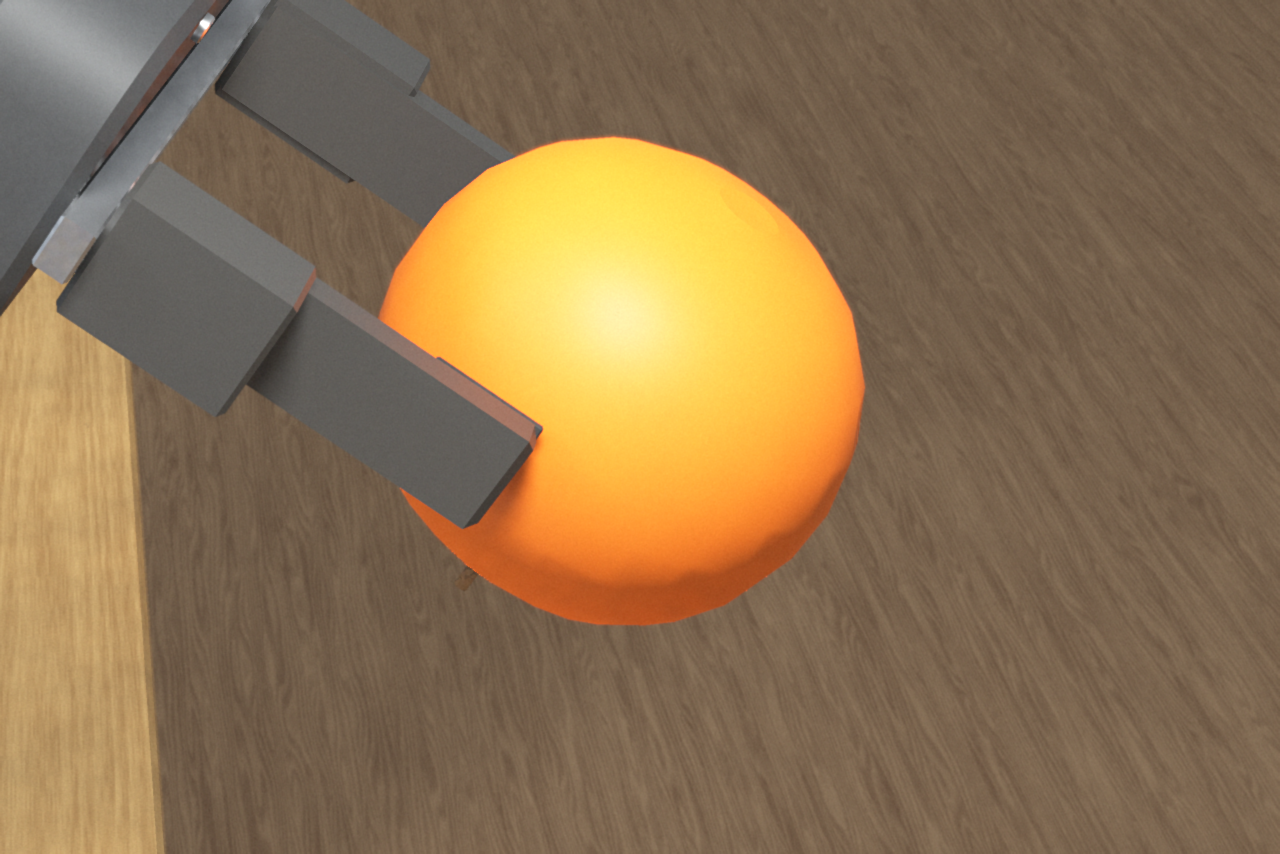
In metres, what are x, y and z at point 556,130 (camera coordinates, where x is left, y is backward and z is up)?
(0.101, -3.956, 0.359)

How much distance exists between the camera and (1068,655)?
282.1 cm

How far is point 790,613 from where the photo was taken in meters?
2.896

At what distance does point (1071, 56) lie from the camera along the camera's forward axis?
4.150 meters

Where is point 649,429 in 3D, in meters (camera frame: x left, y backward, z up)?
(-0.001, -0.503, 0.000)

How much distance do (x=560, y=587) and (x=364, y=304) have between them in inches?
118.37

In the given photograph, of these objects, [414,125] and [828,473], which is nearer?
[828,473]

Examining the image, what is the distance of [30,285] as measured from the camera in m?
1.290

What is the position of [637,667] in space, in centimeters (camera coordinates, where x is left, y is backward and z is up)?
(0.2, -281.8, -20.7)

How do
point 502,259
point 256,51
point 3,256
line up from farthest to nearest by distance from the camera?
point 256,51, point 502,259, point 3,256

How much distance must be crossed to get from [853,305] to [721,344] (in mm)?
2986

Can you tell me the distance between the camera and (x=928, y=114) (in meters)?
3.979

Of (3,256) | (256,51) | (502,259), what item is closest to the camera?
(3,256)

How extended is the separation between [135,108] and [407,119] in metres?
0.102

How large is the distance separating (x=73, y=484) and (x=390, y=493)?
78.02 inches

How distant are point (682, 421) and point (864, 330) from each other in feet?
9.618

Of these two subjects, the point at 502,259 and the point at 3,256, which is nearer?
the point at 3,256

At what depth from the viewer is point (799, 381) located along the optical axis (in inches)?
20.25

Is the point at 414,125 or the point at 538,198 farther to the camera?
the point at 414,125

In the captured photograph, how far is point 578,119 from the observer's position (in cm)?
398.8

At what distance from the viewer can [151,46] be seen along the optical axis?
1.558 feet

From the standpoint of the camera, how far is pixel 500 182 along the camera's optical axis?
526 mm

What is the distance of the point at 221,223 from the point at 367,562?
252.3cm
